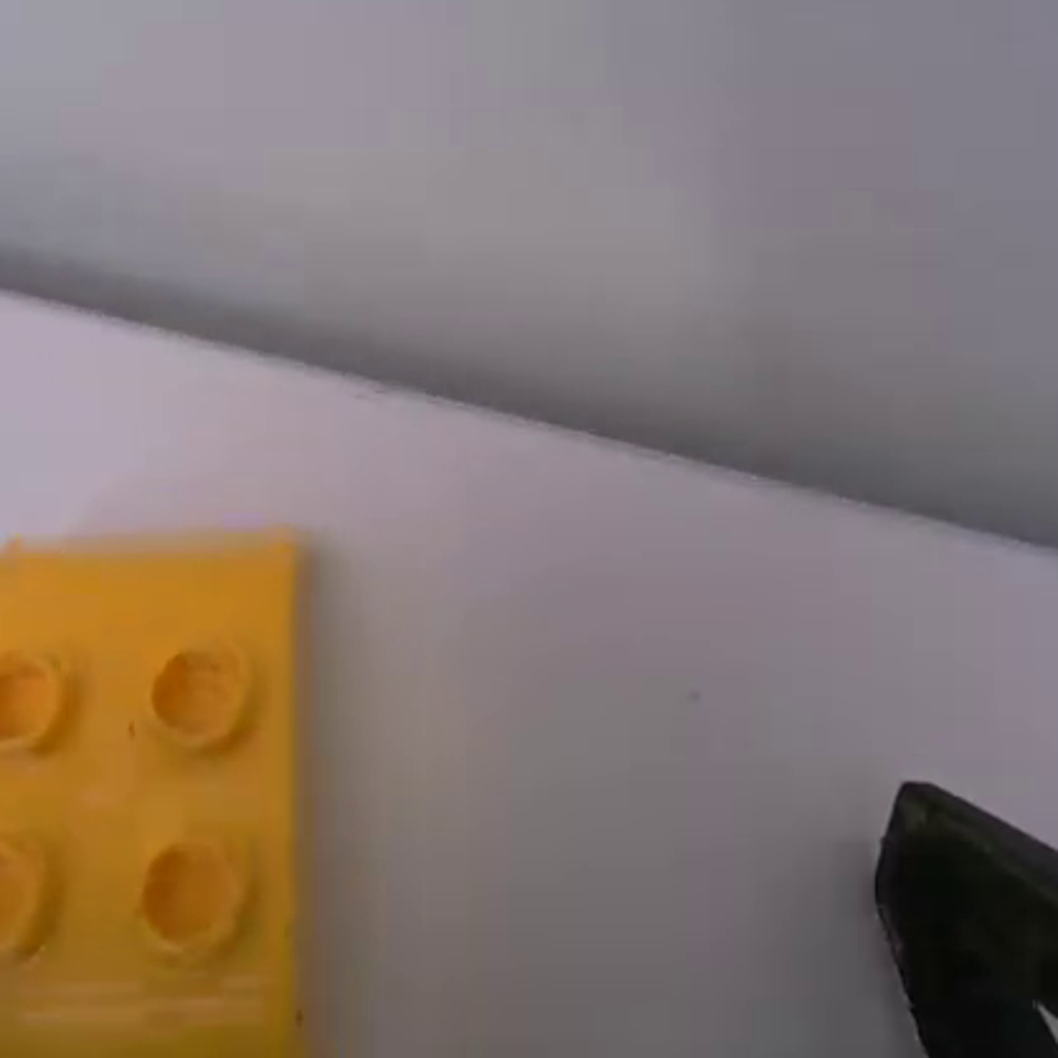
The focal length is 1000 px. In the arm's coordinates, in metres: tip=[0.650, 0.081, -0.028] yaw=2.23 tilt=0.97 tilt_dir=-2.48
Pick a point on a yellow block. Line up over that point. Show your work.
Yellow block: pixel (112, 805)
Spot straight below the gripper: (397, 862)
Error right in the picture ~ -0.024 m
Error up in the picture ~ 0.002 m
Picture right, in the arm's axes = (cos(yaw), sin(yaw)) = (cos(2.23), sin(2.23)) = (-0.612, 0.790)
Picture up, in the arm's axes = (-sin(yaw), cos(yaw)) = (-0.790, -0.612)
Move = error right * picture right + error up * picture up = -0.024 * (-0.612, 0.790) + 0.002 * (-0.790, -0.612) = (0.013, -0.020) m
Target = tip + move = (0.650, 0.081) + (0.013, -0.020) = (0.663, 0.061) m
Distance to move = sqrt(0.013**2 + (-0.020)**2) = 0.024 m
Lined up already (within 0.02 m)? 0.024 >= 0.02, so no
